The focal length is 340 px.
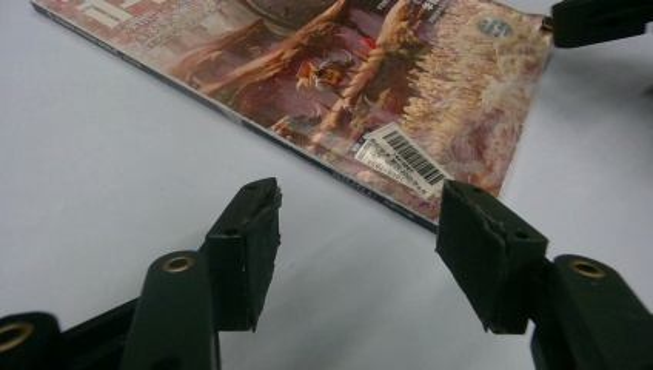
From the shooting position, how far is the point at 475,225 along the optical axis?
7.8 centimetres

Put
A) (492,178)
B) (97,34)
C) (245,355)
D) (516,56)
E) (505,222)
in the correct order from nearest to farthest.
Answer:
1. (505,222)
2. (245,355)
3. (492,178)
4. (97,34)
5. (516,56)

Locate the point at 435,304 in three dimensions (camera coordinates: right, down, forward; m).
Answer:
(0.039, 0.043, 0.120)

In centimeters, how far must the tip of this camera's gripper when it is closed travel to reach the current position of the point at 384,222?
2.9

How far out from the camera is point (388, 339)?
112 mm

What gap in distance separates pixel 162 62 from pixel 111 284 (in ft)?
0.39

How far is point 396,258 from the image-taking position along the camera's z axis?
0.13 meters

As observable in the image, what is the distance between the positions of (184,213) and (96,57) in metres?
0.11

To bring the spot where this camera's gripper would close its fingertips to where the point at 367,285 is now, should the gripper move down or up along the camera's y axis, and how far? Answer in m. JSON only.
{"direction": "down", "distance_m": 0.029}

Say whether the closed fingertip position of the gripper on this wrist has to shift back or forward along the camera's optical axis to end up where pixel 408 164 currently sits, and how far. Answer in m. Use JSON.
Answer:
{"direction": "forward", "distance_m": 0.041}

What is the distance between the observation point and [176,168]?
0.461ft

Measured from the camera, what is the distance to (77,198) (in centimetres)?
12.8

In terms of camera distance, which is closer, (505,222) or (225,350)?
(505,222)

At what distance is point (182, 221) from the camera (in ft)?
0.42

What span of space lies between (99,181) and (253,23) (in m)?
0.12

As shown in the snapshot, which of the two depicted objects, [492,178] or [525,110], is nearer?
[492,178]

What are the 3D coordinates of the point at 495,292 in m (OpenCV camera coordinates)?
(0.036, 0.023, 0.071)

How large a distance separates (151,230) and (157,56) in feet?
0.34

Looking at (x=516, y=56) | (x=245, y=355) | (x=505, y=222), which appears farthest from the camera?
(x=516, y=56)

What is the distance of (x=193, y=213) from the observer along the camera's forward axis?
129 mm

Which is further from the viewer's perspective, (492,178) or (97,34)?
(97,34)

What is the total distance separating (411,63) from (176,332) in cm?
18.4

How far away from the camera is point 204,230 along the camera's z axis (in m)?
0.13

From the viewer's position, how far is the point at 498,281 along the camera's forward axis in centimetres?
7.0

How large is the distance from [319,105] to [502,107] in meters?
0.10

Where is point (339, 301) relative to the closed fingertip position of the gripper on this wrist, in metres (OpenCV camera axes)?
(-0.005, 0.033, 0.004)

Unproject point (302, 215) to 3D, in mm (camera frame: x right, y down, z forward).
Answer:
(-10, 12, 135)
